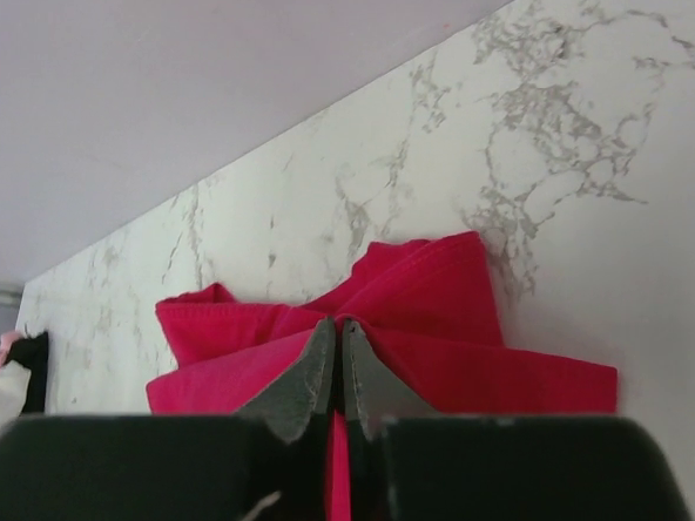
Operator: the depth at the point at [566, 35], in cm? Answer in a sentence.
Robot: The depth is 18.6 centimetres.
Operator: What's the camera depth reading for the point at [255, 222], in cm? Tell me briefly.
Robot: Roughly 30.4 centimetres.
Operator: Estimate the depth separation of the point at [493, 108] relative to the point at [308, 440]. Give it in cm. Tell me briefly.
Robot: Roughly 16.0 centimetres farther from the camera.
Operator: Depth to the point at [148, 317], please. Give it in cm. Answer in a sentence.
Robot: It's about 37.6 centimetres away.
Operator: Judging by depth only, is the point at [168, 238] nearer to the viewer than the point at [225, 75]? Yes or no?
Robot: No
